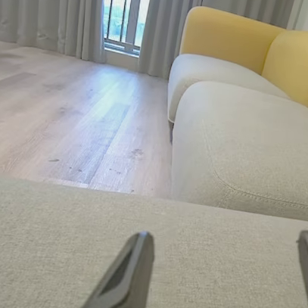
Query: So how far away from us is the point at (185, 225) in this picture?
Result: 35.4 cm.
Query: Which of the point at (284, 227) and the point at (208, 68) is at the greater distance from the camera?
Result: The point at (208, 68).
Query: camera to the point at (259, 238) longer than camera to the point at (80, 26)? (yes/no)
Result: No.
